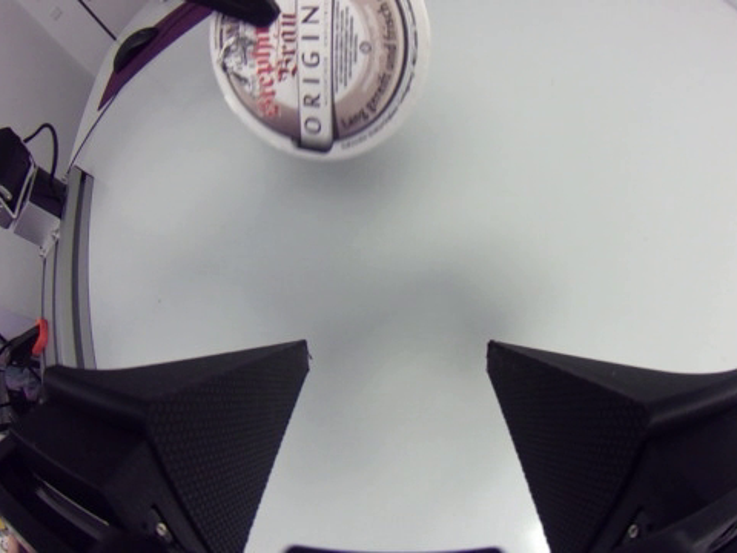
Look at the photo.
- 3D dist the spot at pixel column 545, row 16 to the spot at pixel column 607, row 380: 305 millimeters
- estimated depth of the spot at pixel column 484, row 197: 181 millimeters
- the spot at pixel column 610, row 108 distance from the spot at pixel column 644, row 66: 72 millimeters
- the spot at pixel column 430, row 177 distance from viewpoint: 195 millimeters
